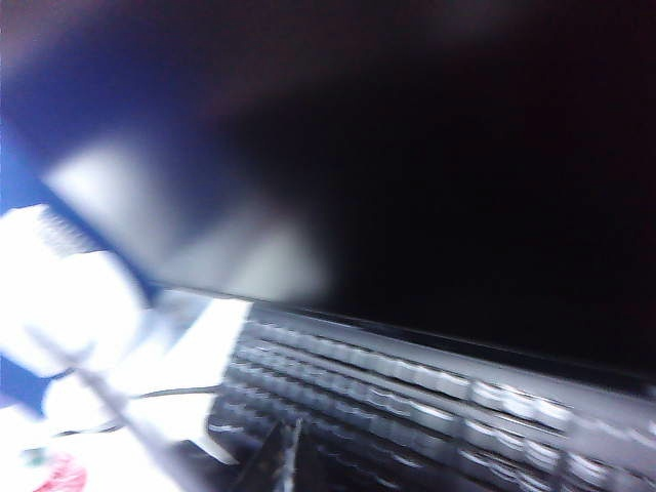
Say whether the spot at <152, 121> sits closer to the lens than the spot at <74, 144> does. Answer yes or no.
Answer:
yes
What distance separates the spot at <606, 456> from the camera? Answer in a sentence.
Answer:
The camera is separated from the spot at <606, 456> by 27.6 centimetres.
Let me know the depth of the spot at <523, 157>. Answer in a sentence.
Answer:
Relative to the camera, the spot at <523, 157> sits at a depth of 15.8 centimetres.
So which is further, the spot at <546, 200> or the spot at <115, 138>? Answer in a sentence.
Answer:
Comparing how far the spot at <546, 200> and the spot at <115, 138> are from the camera, the farther is the spot at <115, 138>.
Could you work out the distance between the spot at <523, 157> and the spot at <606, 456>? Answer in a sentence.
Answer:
The distance from the spot at <523, 157> to the spot at <606, 456> is 21.7 centimetres.
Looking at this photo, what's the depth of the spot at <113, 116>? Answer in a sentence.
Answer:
The spot at <113, 116> has a depth from the camera of 27.7 centimetres.
